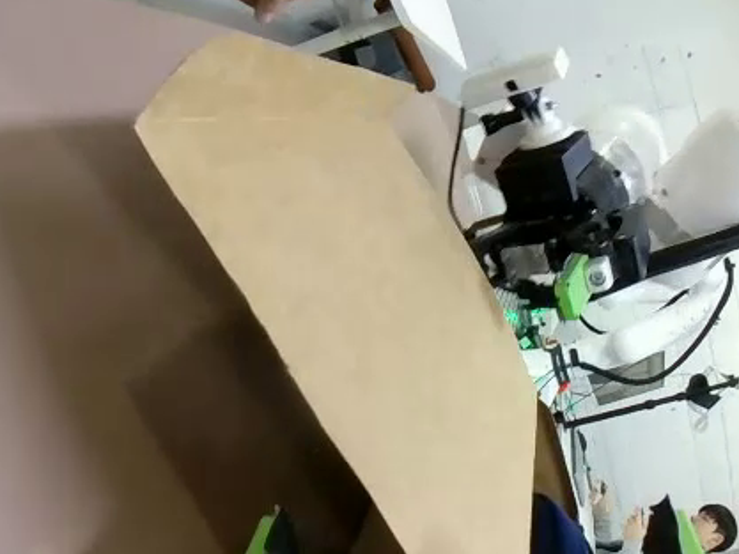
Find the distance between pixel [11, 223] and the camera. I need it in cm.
15cm
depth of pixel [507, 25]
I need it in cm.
296cm
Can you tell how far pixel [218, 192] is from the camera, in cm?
14cm
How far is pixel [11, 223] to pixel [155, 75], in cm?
10cm
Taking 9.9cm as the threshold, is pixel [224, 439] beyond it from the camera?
Yes
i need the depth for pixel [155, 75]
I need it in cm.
23cm
